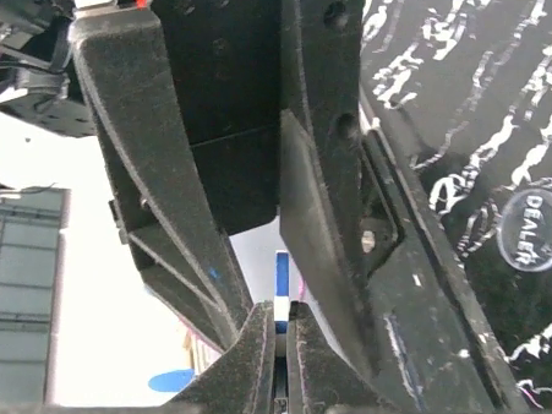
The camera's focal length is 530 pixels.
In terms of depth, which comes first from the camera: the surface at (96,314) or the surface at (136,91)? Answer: the surface at (136,91)
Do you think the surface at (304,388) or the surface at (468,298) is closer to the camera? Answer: the surface at (304,388)
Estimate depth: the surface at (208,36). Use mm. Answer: approx. 155 mm
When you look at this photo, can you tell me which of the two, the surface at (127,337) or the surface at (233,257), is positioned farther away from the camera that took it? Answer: the surface at (127,337)
